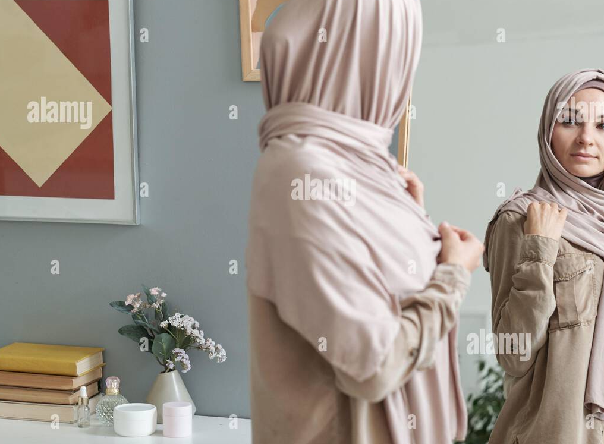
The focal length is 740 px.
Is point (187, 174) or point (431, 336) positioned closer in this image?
point (431, 336)

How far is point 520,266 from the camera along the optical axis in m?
1.57

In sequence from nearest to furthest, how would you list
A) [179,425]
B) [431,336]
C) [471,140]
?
[431,336]
[471,140]
[179,425]

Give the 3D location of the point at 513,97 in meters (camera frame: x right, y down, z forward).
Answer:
(0.50, -0.29, 1.74)

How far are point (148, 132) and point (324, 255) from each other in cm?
155

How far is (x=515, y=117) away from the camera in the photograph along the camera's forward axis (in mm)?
1735

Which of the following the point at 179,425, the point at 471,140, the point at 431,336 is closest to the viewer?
the point at 431,336

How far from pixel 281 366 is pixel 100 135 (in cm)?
156

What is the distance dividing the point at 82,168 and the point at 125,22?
0.48 meters

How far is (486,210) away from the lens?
5.73 feet

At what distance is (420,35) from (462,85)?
2.60 feet

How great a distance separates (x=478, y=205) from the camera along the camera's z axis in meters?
1.76

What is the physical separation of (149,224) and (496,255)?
1162 mm

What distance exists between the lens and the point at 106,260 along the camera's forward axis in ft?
7.91

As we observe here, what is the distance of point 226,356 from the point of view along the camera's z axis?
2326mm

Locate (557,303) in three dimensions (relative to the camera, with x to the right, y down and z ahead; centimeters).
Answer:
(54, 17, 155)

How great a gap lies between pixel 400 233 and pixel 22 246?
181 cm

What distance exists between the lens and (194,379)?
2359mm

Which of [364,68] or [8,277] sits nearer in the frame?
[364,68]

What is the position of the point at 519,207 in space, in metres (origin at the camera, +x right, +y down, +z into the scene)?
(0.49, -0.03, 1.65)

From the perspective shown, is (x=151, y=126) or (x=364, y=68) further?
(x=151, y=126)

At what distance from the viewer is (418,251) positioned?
103cm

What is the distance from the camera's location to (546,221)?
1.57 metres
